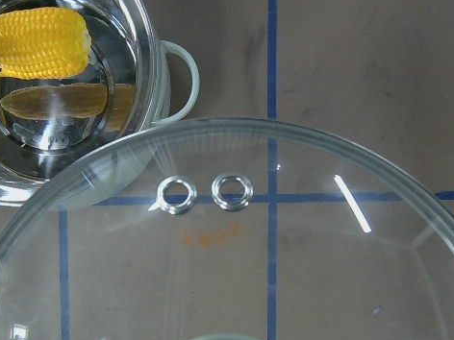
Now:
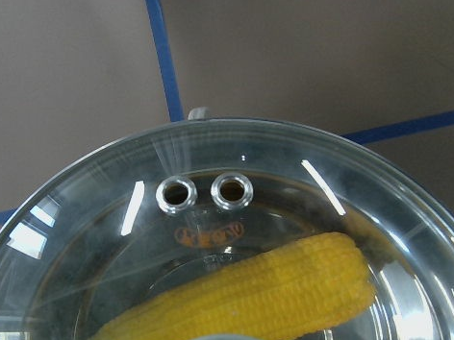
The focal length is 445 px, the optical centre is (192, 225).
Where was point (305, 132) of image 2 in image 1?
out of view
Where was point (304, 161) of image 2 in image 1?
out of view
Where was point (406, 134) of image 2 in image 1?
out of view
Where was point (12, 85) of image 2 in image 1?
out of view
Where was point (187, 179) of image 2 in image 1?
out of view
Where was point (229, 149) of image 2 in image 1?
out of view
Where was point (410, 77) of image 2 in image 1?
out of view
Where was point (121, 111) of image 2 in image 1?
out of view
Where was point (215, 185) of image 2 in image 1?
out of view
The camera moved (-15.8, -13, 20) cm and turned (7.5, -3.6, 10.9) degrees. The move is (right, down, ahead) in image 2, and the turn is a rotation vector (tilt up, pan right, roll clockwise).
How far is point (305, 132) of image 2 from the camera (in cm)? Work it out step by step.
In image 1: out of view, so can't triangulate
Estimated depth ~ 20.3 cm
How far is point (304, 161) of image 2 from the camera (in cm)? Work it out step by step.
In image 1: out of view, so can't triangulate
Estimated depth ~ 21.3 cm
